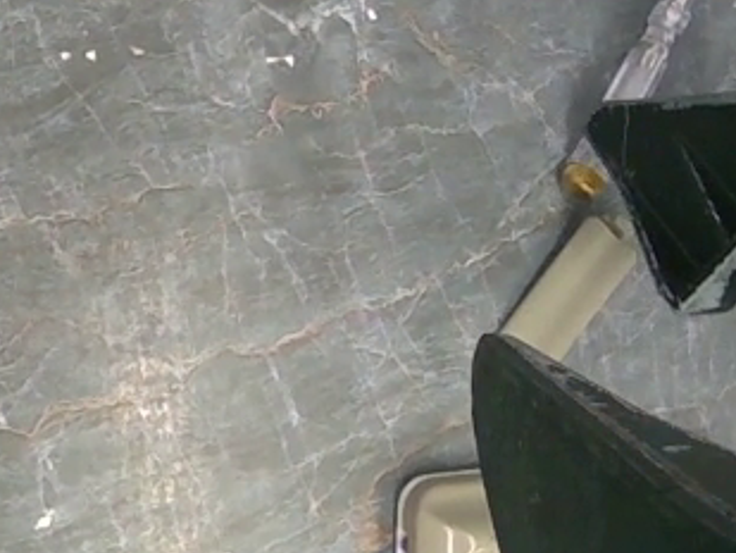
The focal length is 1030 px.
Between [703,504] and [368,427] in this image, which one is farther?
[368,427]

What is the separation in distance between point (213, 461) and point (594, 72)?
0.595ft

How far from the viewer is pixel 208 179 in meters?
0.299

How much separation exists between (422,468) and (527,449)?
0.217m

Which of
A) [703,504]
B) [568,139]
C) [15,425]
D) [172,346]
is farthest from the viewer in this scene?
[568,139]

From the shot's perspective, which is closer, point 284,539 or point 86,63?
point 86,63

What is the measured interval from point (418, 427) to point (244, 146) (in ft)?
0.354

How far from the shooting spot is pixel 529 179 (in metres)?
0.353

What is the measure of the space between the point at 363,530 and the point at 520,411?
213 mm

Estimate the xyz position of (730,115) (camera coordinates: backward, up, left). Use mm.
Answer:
(-299, 44, -96)

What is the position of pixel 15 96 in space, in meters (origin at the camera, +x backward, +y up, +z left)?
(-0.269, 0.049, 0.096)

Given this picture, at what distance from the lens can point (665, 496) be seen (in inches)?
3.79

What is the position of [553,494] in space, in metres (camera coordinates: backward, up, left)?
(-0.123, -0.025, -0.020)

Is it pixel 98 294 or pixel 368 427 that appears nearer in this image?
pixel 98 294

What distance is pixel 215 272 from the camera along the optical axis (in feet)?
0.992

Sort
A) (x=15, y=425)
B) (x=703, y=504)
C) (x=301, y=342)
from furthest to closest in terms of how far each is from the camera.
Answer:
(x=301, y=342) → (x=15, y=425) → (x=703, y=504)

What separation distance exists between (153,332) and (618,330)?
168 mm

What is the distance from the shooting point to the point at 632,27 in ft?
1.209

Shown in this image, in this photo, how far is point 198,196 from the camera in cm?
29.7

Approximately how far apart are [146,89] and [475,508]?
0.533 ft

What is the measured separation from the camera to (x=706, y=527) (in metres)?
0.090

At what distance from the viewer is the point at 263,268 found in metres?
0.309

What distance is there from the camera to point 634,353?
1.249 ft
